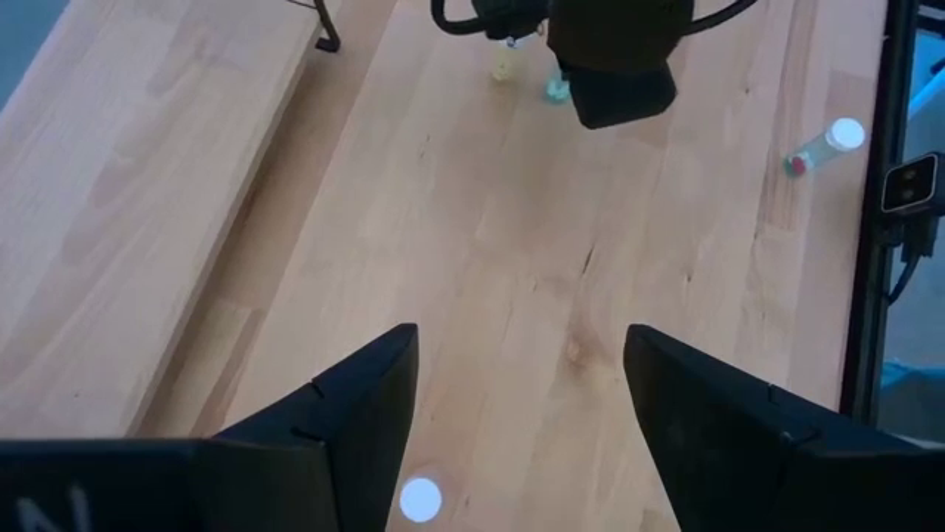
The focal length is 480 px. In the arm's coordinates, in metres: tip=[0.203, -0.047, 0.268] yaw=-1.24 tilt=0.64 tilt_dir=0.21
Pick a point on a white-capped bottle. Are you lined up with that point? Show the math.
White-capped bottle: at (421, 500)
Going straight down, the gripper lands at: (459, 393)
Gap right in the picture ≈ -0.027 m
Gap up in the picture ≈ -0.068 m
Picture right, in the arm's axes = (cos(yaw), sin(yaw)) = (cos(-1.24), sin(-1.24)) = (0.325, -0.946)
Picture up, in the arm's axes = (-sin(yaw), cos(yaw)) = (0.946, 0.325)
Move = gap right × picture right + gap up × picture up = -0.027 × (0.325, -0.946) + (-0.068) × (0.946, 0.325) = (-0.073, 0.003) m
New position = tip + move = (0.203, -0.047) + (-0.073, 0.003) = (0.130, -0.044) m
Distance to move = √((-0.073)² + 0.003²) = 0.073 m
Lined up (within 0.02 m)? 0.073 ≥ 0.02, so no
